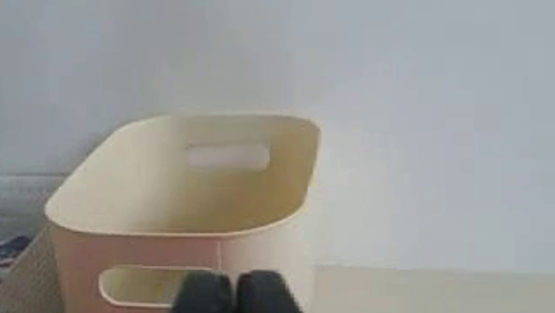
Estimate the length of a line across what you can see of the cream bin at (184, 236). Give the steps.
Real span: about 16.3 cm
Edges: (60, 275), (306, 227)
Span in pixels = sqrt((306 - 60)^2 + (275 - 227)^2) = 251 px
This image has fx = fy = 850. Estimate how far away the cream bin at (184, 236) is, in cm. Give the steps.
Depth = focal length * real span / span in pixels = 850 * 16.3 / 251 = 55.2 cm
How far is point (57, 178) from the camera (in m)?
0.786
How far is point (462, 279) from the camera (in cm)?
73.0
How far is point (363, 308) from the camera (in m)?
0.695
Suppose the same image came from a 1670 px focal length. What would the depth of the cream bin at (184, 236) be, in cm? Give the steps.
Depth = focal length * real span / span in pixels = 1670 * 16.3 / 251 = 108.5 cm
